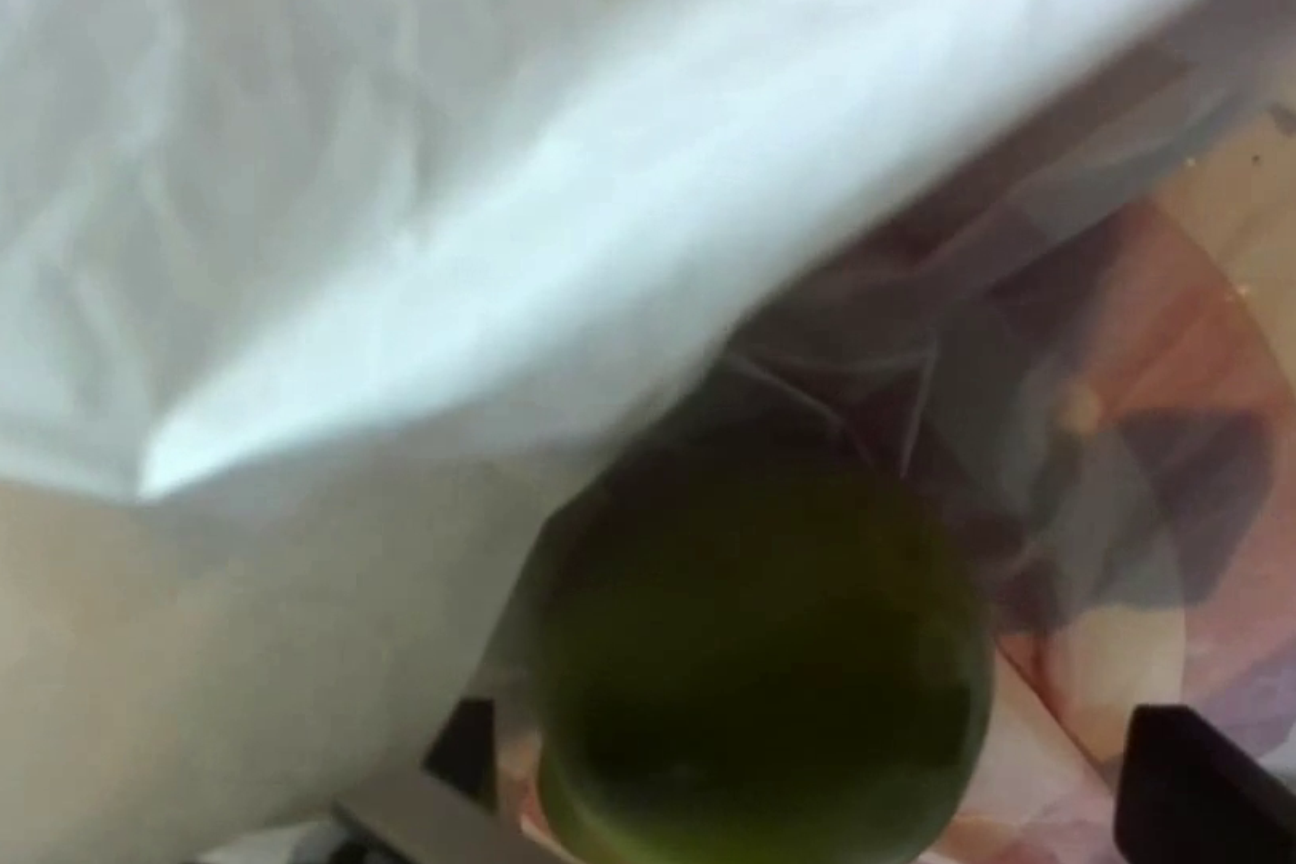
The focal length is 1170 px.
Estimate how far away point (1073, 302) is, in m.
0.151
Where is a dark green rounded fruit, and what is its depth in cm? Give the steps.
Position in the image: (763, 684)
Edge pixels: (527, 659), (990, 678)
Span in the image = √((990 − 527)² + (678 − 659)²) = 463 px
Physical span ≈ 6.1 cm
Depth = focal length × physical span ÷ span in the image = 1170 × 6.1 ÷ 463 = 15.4 cm
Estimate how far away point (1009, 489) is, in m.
0.174
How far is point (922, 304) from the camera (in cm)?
15.0
